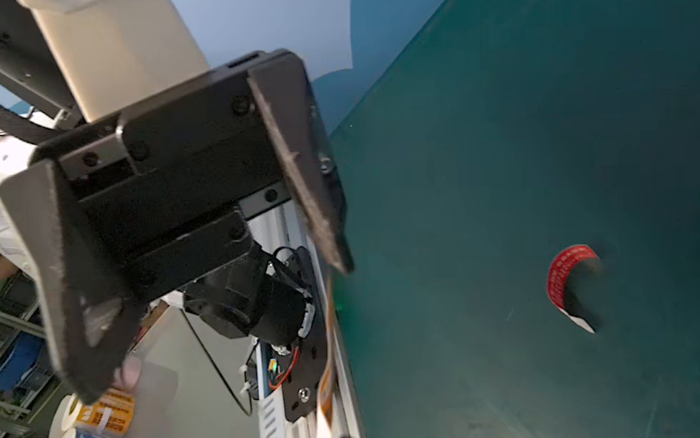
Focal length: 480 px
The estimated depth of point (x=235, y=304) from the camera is 46.6 centimeters.
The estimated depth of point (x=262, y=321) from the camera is 50.2 centimeters.
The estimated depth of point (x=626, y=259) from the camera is 33.6 centimeters.
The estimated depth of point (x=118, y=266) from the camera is 16.7 centimeters.
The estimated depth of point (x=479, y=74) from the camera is 54.0 centimeters.
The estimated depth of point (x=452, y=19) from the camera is 63.7 centimeters.
